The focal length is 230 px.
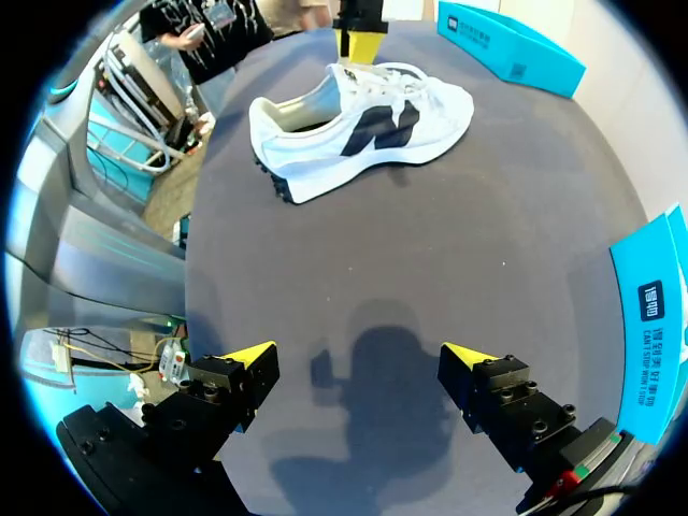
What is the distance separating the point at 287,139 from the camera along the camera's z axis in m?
0.178

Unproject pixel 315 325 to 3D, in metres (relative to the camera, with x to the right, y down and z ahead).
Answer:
(-0.044, 0.061, 0.219)

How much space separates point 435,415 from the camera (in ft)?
0.595

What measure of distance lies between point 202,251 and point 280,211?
13.1 centimetres

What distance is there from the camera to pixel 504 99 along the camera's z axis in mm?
279

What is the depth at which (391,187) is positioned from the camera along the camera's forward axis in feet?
0.816

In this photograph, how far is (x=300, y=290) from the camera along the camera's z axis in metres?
0.231

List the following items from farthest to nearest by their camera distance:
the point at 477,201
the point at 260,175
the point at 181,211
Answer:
the point at 181,211
the point at 260,175
the point at 477,201

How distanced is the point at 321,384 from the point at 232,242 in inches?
7.95

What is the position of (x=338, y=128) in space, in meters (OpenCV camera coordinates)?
(-0.020, -0.127, 0.183)

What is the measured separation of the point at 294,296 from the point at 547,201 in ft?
1.144

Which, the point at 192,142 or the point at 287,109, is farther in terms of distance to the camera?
the point at 192,142

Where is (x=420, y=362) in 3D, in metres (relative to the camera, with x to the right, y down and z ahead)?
(0.059, 0.095, 0.198)

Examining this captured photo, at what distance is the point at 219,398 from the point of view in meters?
0.053

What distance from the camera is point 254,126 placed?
6.52 inches

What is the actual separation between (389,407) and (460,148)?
32.2cm

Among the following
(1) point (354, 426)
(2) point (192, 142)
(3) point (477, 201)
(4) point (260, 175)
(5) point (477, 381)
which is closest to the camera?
(5) point (477, 381)

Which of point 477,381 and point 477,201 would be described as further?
point 477,201

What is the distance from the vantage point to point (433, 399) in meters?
0.187

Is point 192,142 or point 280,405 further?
point 192,142

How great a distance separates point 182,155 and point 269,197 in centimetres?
227.1

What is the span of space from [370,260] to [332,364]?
0.112 meters

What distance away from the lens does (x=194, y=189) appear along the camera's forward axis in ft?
4.339
